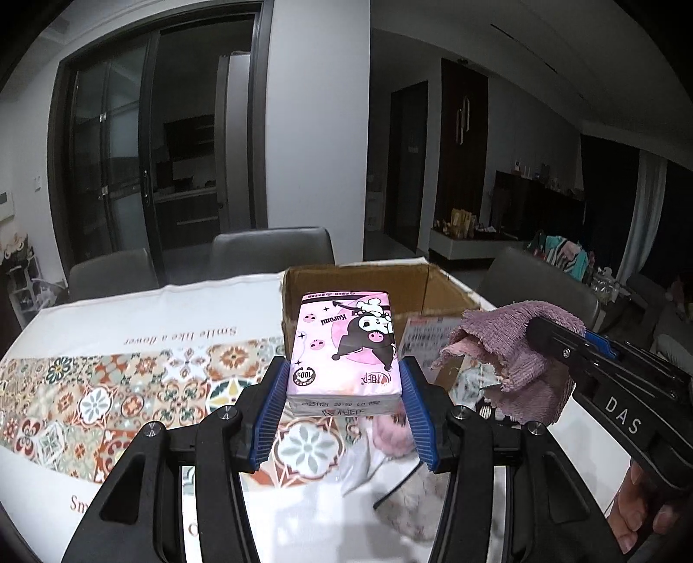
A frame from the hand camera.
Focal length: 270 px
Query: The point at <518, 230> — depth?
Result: 9.1 feet
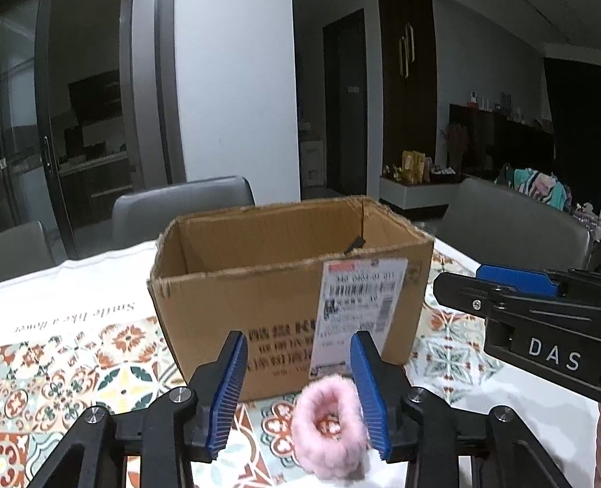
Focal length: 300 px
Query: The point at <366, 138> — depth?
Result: 9.2 feet
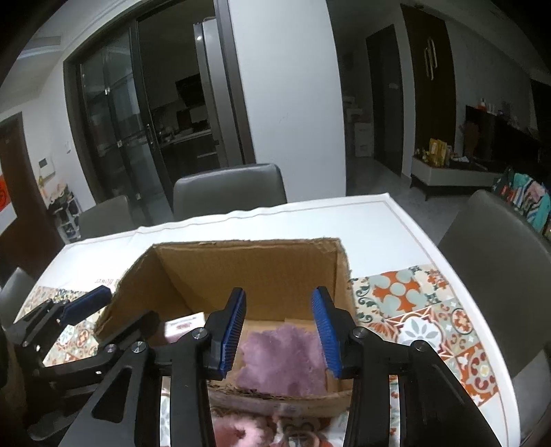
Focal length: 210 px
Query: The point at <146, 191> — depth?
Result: 5.0 feet
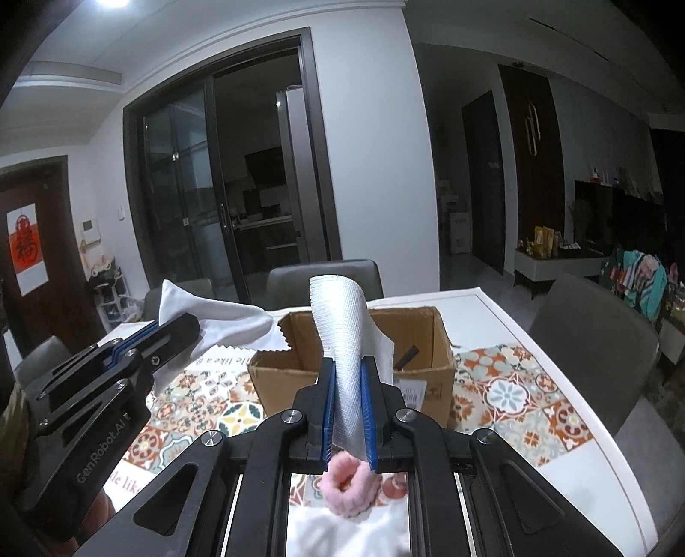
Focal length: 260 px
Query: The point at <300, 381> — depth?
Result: 0.9 feet
